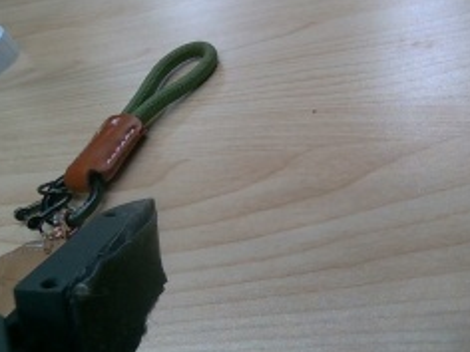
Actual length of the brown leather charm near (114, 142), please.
41 mm
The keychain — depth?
168 mm
